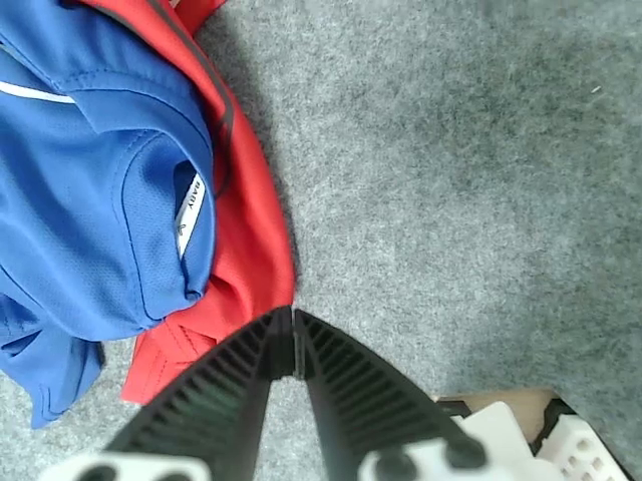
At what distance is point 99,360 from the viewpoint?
260mm

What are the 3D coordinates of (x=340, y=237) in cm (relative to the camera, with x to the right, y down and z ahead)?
(1.0, -0.2, 22.5)

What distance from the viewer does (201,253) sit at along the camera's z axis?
0.193 metres

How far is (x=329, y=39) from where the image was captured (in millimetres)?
210

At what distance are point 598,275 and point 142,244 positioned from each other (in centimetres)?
20.4

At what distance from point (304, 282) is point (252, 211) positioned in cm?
4.6

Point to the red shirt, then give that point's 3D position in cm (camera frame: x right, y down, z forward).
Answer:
[251, 231], at (-3.2, -0.4, 21.4)

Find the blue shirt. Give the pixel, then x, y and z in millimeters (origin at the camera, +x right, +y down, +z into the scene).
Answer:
[80,180], at (-97, -25, 186)

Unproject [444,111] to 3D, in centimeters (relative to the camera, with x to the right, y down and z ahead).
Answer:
(5.7, -5.9, 20.7)

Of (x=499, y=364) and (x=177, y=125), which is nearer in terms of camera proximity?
(x=177, y=125)

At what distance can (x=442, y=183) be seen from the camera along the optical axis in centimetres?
21.3

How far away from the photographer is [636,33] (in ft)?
0.624

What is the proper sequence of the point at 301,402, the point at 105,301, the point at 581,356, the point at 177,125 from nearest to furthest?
the point at 177,125
the point at 105,301
the point at 581,356
the point at 301,402

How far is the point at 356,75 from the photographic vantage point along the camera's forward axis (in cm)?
21.1

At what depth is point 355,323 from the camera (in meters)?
0.230

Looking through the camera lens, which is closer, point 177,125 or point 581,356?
point 177,125

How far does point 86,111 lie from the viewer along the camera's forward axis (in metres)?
0.171

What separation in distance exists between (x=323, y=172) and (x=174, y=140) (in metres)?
0.071

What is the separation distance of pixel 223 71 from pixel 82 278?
11.5cm
